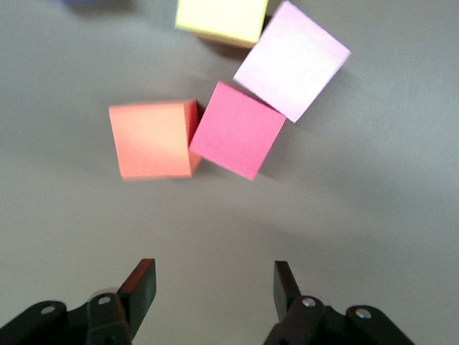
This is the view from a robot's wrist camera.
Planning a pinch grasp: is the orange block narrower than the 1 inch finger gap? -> No
